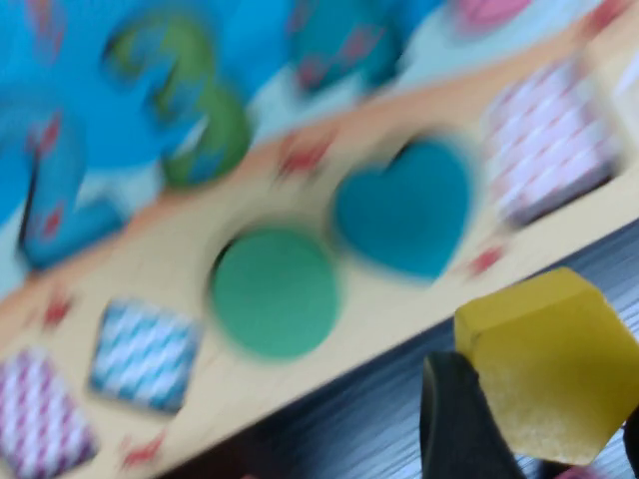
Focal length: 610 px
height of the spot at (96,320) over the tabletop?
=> Relative to the tabletop, the height of the spot at (96,320) is 0.0 cm.
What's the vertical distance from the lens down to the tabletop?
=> The lens's height over the tabletop is 16.0 cm.
